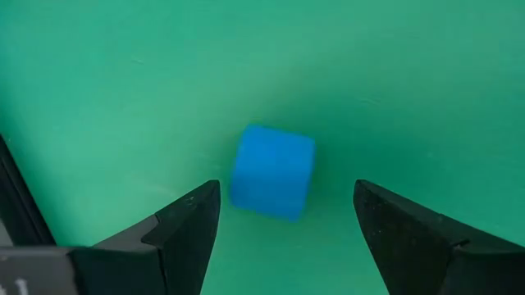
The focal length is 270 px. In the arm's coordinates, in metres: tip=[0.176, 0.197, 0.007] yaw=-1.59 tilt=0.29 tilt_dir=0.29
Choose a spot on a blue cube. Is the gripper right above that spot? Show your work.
Blue cube: pixel (274, 171)
Spot straight below the gripper: (289, 196)
Gap right in the image ≈ -0.006 m
Gap up in the image ≈ 0.011 m
Image right, in the arm's axes = (cos(yaw), sin(yaw)) = (cos(-1.59), sin(-1.59)) = (-0.019, -1.000)
Image up, in the arm's axes = (-sin(yaw), cos(yaw)) = (1.000, -0.019)
Move = gap right × image right + gap up × image up = -0.006 × (-0.019, -1.000) + 0.011 × (1.000, -0.019) = (0.011, 0.006) m
Goal = tip + move = (0.176, 0.197) + (0.011, 0.006) = (0.187, 0.203) m
Distance to move = √(0.011² + 0.006²) = 0.013 m
Lined up (within 0.02 m)? 0.013 < 0.02, so yes
